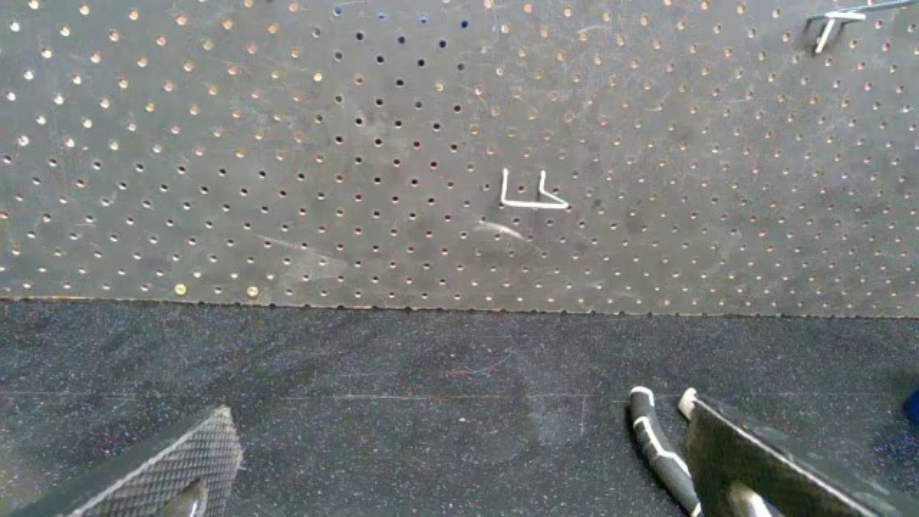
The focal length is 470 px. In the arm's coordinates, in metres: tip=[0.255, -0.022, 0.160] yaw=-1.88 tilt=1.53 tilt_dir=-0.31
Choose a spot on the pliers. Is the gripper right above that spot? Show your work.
Pliers: pixel (654, 440)
Going straight down, the gripper lands: below the picture
Offset right in the picture ≈ 0.128 m
Offset up in the picture ≈ 0.126 m
Picture right, in the arm's axes = (cos(yaw), sin(yaw)) = (cos(-1.88), sin(-1.88)) = (-0.304, -0.953)
Picture up, in the arm's axes = (-sin(yaw), cos(yaw)) = (0.953, -0.304)
Move = offset right * picture right + offset up * picture up = 0.128 * (-0.304, -0.953) + 0.126 * (0.953, -0.304) = (0.081, -0.160) m
New position = tip + move = (0.255, -0.022) + (0.081, -0.160) = (0.336, -0.182) m
Distance to move = sqrt(0.081^2 + (-0.160)^2) = 0.179 m
Lined up (within 0.02 m)? 0.179 >= 0.02, so no
